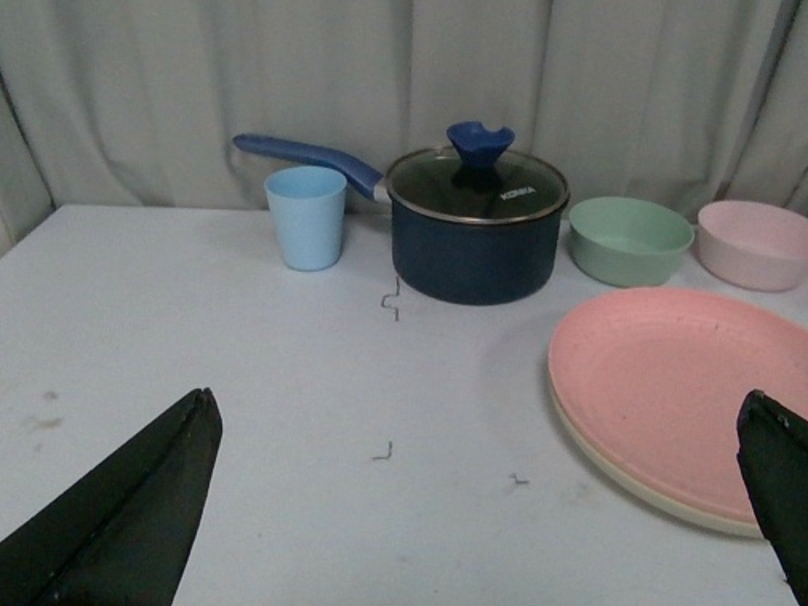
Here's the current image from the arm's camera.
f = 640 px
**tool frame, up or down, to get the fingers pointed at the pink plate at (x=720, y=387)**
down

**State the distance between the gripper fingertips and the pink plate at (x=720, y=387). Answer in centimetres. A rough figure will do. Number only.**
44

